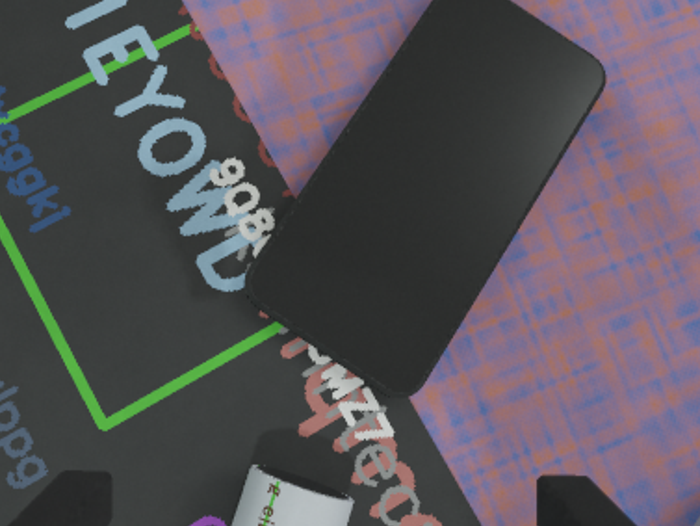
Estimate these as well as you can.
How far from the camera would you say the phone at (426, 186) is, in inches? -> That's 10.9 in.
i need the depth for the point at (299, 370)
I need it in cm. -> About 27.0 cm.
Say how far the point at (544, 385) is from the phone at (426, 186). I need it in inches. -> 3.1 in or so.
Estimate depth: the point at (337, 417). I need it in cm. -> Around 27.0 cm.
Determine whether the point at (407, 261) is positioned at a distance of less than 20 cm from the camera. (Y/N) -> N
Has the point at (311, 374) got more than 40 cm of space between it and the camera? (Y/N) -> N
